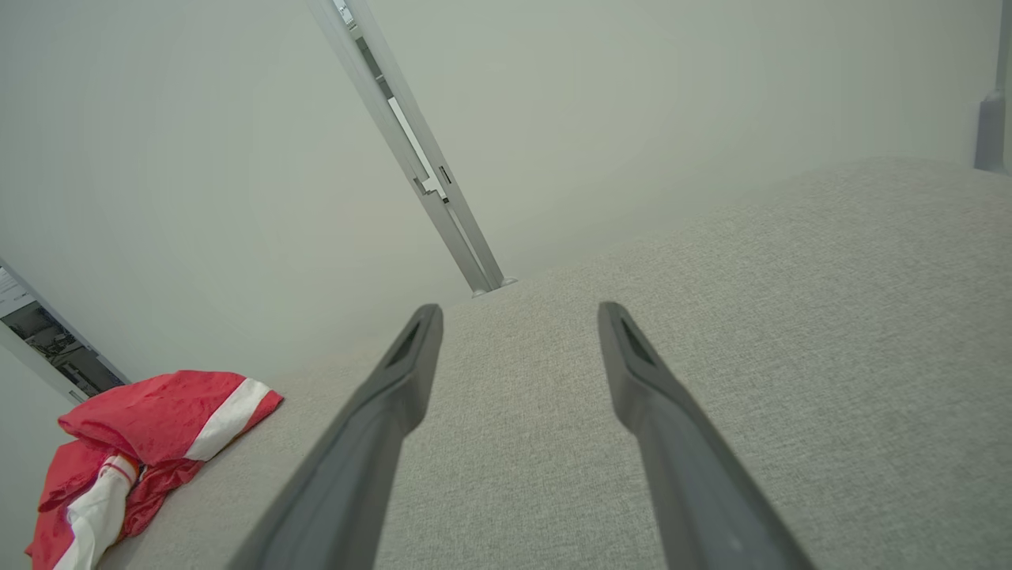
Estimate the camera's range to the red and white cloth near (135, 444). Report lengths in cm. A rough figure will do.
It's about 39cm away.

